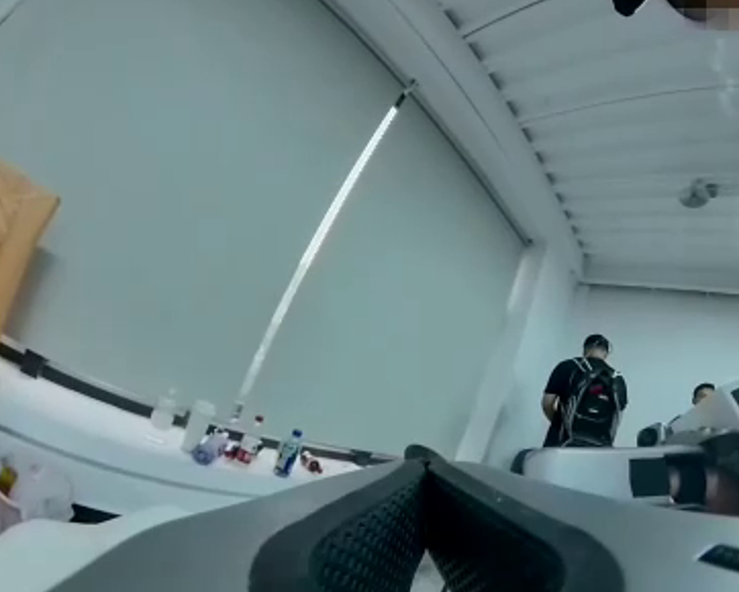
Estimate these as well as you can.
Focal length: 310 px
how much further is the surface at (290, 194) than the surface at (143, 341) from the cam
0.35 m.
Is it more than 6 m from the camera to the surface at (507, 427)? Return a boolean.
false
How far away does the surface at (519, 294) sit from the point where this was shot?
The camera is 2.73 m from the surface at (519, 294).
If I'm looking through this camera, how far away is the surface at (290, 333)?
That's 1.58 m.
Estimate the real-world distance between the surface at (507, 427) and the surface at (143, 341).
~2.77 m
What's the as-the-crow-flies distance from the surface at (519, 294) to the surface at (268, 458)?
approx 2.48 m
